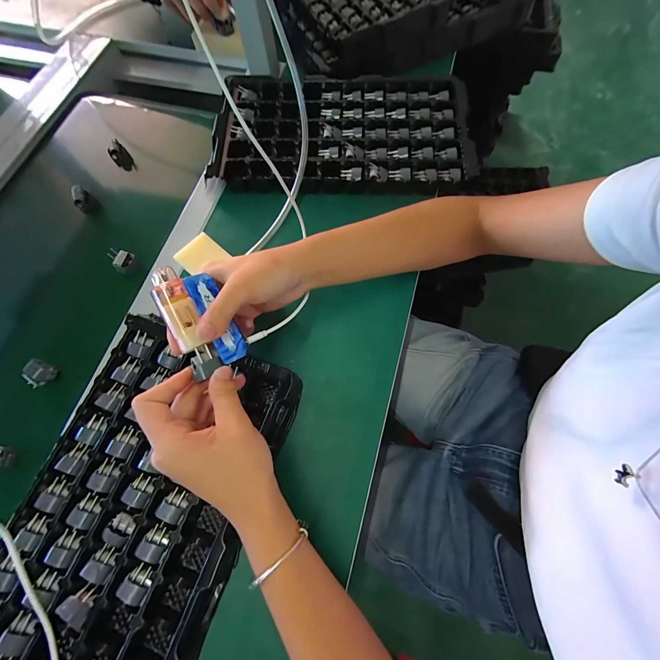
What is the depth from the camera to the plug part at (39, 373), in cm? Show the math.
Opposite edges: (28, 361), (52, 381)
True span across the line of sight ~ 3.7 cm
Span in the image = sqrt((52 - 28)**2 + (381 - 361)**2) = 31 px
Focal length ~ 310 px
Distance = focal length * true span / span in the image = 310 * 3.7 / 31 = 37.0 cm
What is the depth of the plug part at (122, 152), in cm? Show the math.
Opposite edges: (111, 140), (135, 170)
True span across the line of sight ~ 6.2 cm
Span in the image = sqrt((135 - 111)**2 + (170 - 140)**2) = 38 px
Distance = focal length * true span / span in the image = 310 * 6.2 / 38 = 50.6 cm
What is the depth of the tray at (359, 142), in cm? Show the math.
Opposite edges: (212, 142), (474, 144)
True span across the line of sight ~ 38.9 cm
Span in the image = sqrt((474 - 212)**2 + (144 - 142)**2) = 262 px
Distance = focal length * true span / span in the image = 310 * 38.9 / 262 = 46.0 cm
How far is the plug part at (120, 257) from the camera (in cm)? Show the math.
Opposite edges: (107, 256), (135, 256)
True span across the line of sight ~ 3.7 cm
Span in the image = 135 - 107 = 28 px
Distance = focal length * true span / span in the image = 310 * 3.7 / 28 = 41.0 cm
